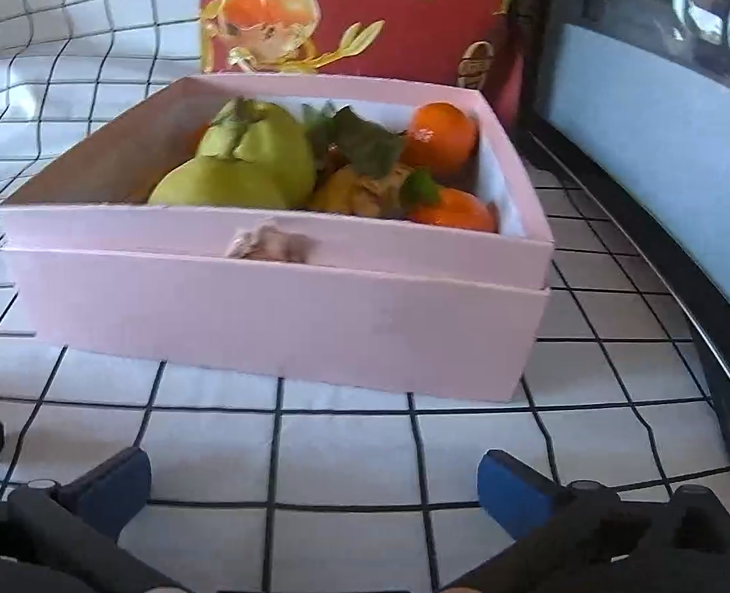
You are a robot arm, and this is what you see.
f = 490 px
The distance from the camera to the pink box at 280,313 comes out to 161 mm.
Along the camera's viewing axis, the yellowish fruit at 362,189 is 233 mm out.
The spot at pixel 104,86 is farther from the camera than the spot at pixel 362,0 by 74 mm.
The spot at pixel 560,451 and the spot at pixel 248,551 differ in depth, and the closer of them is the spot at pixel 248,551.
